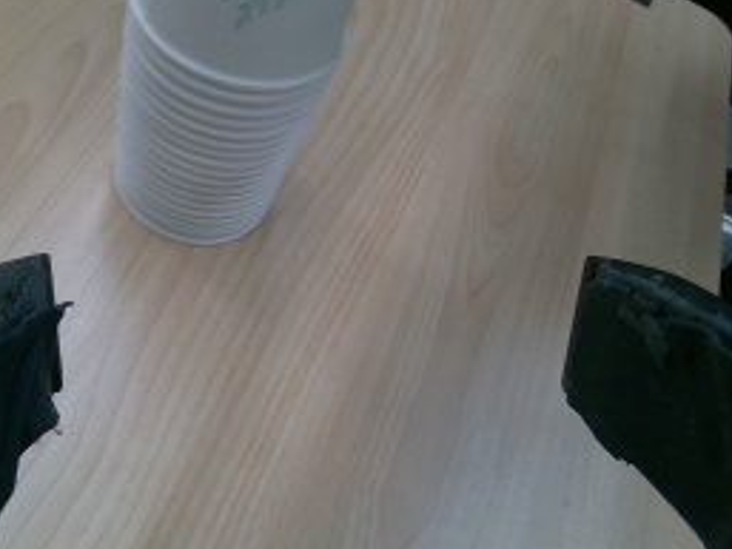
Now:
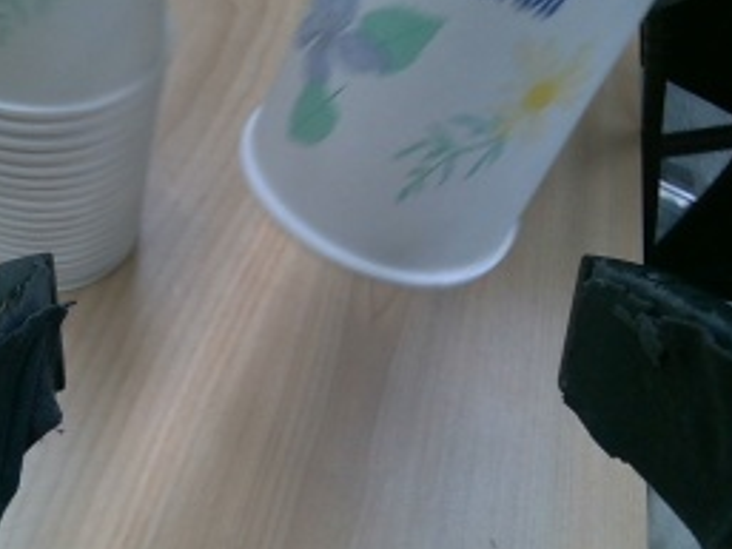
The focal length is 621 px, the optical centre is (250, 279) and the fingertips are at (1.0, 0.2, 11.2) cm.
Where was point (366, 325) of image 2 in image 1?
[463, 302]
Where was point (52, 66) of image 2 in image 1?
[270, 50]
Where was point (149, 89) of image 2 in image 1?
[326, 77]
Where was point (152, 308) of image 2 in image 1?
[282, 266]
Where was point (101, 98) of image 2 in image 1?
[291, 79]
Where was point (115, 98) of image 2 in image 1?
[302, 81]
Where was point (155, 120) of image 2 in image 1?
[319, 103]
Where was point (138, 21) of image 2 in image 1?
[338, 19]
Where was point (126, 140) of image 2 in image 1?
[299, 117]
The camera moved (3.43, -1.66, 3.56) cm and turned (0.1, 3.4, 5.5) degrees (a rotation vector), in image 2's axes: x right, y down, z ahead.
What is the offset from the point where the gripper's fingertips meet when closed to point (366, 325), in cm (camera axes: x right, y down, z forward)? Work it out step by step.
In image 1: (463, 302)
Lens distortion: small
Without the rotation = (463, 302) rotated by (-0.1, -3.4, -5.5) degrees = (424, 284)
Shift in x = 424 - 366 = 58 px
Pixels from centre = 424 - 250 = 174 px
Depth = (focal length × move right - pixels from centre × move ahead) / shift = (621 × 3.43 - 174 × 3.56) / 58 = (2130.03 - 619.44) / 58 = 1510.59 / 58 = 26.0 cm
Right of the camera = (x - centre x) × depth / focal length = (366 - 250) × 26.0 / 621 = 4.9 cm
Down from the camera = (y - centre y) × depth / focal length = (325 - 279) × 26.0 / 621 = 1.9 cm
From the fingertips = (right, down, depth) - fingertips = (4.9, 1.9, 26.0) - (1.0, 0.2, 11.2) = (3.9, 1.7, 14.8) cm
Between the fingers? no
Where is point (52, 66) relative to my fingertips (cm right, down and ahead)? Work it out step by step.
In image 1: (270, 50)
Lens distortion: small
Without the rotation = (270, 50) rotated by (-0.1, -3.4, -5.5) degrees = (211, 52)
Shift in x = 211 - 52 = 159 px
Pixels from centre = 211 - 250 = -39 px
Depth = (focal length × move right - pixels from centre × move ahead) / shift = (621 × 3.43 - (-39) × 3.56) / 159 = (2130.03 - (-138.84)) / 159 = 2268.87 / 159 = 14.3 cm
Right of the camera = (x - centre x) × depth / focal length = (52 - 250) × 14.3 / 621 = -4.6 cm
Down from the camera = (y - centre y) × depth / focal length = (66 - 279) × 14.3 / 621 = -4.9 cm
From the fingertips = (right, down, depth) - fingertips = (-4.6, -4.9, 14.3) - (1.0, 0.2, 11.2) = (-5.6, -5.1, 3.1) cm
Between the fingers? no
